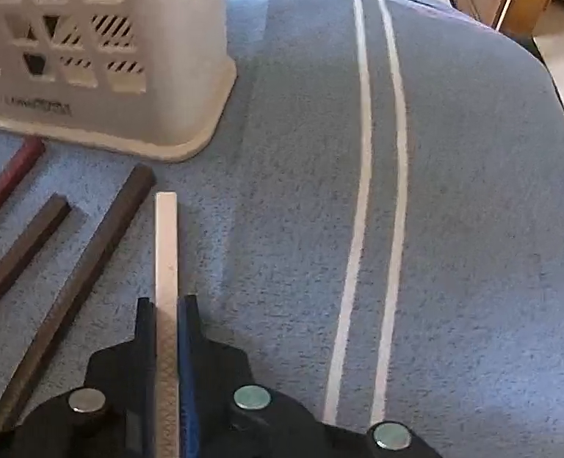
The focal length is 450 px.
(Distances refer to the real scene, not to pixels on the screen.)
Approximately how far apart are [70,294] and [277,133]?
0.296ft

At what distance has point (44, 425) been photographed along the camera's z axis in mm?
65

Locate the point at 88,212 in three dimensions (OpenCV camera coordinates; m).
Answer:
(-0.065, -0.005, 0.143)

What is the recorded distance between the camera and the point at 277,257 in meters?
0.138

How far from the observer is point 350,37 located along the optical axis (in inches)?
7.35

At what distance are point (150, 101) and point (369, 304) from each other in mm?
92

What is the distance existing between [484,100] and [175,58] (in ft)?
0.417

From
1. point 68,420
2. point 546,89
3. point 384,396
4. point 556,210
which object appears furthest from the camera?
point 546,89

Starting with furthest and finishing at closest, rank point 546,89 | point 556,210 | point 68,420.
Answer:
point 546,89, point 556,210, point 68,420

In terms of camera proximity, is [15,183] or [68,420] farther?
[15,183]

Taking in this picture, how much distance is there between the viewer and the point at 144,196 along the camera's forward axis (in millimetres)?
145

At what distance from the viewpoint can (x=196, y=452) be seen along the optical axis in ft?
0.234

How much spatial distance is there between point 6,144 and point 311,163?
121mm

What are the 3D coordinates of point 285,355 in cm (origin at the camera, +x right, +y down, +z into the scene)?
(0.2, 3.5, 12.3)

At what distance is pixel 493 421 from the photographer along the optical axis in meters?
0.112

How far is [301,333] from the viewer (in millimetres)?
127

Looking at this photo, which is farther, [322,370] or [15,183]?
[15,183]

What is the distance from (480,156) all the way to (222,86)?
4.06 inches

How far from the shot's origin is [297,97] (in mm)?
170

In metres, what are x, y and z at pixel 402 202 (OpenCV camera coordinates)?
(0.041, -0.008, 0.148)

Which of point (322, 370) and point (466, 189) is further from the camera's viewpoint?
point (466, 189)

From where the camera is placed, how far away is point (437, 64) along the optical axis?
0.181m

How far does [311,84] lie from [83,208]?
0.324 feet
